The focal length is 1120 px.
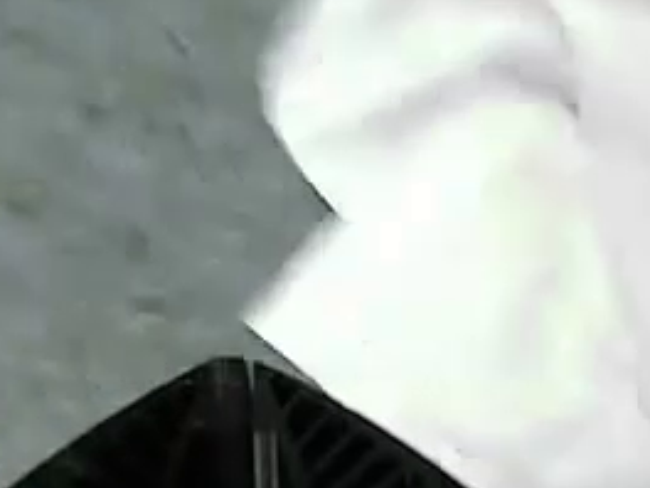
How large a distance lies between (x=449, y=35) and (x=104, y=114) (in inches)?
3.06

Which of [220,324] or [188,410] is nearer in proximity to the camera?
[188,410]

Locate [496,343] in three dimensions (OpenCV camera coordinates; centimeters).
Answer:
(3.8, 2.2, 25.3)

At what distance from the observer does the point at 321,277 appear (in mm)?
248

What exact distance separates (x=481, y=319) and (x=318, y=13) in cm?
7.7

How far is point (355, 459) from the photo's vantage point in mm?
113

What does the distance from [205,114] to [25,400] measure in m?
0.073

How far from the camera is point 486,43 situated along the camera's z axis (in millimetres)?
248

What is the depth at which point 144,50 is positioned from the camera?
0.241 metres

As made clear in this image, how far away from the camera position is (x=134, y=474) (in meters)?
0.111

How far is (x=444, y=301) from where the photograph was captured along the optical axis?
25.1 centimetres

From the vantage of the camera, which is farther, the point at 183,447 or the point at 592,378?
the point at 592,378

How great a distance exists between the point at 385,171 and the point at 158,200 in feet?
0.165

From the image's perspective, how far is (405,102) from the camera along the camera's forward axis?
248 millimetres

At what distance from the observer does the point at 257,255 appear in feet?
0.805

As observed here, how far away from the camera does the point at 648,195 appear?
0.828 feet

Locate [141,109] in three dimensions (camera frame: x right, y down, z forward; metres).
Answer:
(-0.040, -0.029, 0.241)

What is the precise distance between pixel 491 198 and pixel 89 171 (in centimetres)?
8.9

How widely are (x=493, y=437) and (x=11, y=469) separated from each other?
0.106 metres

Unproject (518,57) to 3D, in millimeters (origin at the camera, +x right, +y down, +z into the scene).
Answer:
(43, -41, 249)
